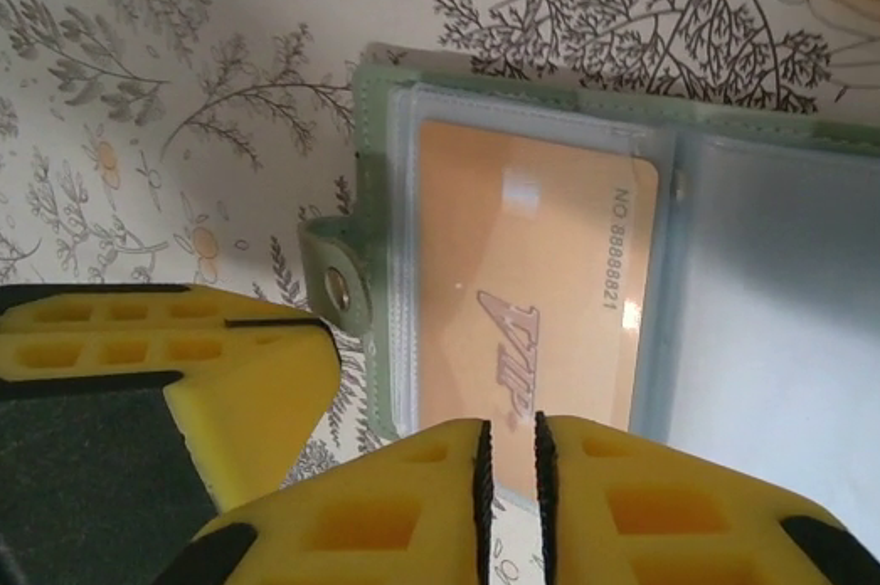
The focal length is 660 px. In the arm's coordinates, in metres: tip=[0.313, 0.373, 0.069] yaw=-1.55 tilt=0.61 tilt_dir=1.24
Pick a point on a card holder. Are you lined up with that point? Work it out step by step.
Card holder: at (840, 298)
Going straight down, the gripper lands at: (636, 329)
Offset right in the image ≈ 0.035 m
Offset up in the image ≈ 0.013 m
Image right, in the arm's axes = (cos(yaw), sin(yaw)) = (cos(-1.55), sin(-1.55)) = (0.021, -1.000)
Image up, in the arm's axes = (-sin(yaw), cos(yaw)) = (1.000, 0.021)
Move = offset right × image right + offset up × image up = 0.035 × (0.021, -1.000) + 0.013 × (1.000, 0.021) = (0.014, -0.035) m
New position = tip + move = (0.313, 0.373) + (0.014, -0.035) = (0.327, 0.338) m
Length of the move = √(0.014² + (-0.035)²) = 0.038 m
Lined up (within 0.02 m)? 0.038 ≥ 0.02, so no
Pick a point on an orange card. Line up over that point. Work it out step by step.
Orange card: at (534, 298)
Going straight down, the gripper lands at: (636, 329)
Offset right in the image ≈ -0.023 m
Offset up in the image ≈ 0.002 m
Image right, in the arm's axes = (cos(yaw), sin(yaw)) = (cos(-1.55), sin(-1.55)) = (0.021, -1.000)
Image up, in the arm's axes = (-sin(yaw), cos(yaw)) = (1.000, 0.021)
Move = offset right × image right + offset up × image up = -0.023 × (0.021, -1.000) + 0.002 × (1.000, 0.021) = (0.002, 0.023) m
New position = tip + move = (0.313, 0.373) + (0.002, 0.023) = (0.315, 0.396) m
Length of the move = √(0.002² + 0.023²) = 0.023 m
Lined up to begin with (within 0.02 m)? 0.023 ≥ 0.02, so no
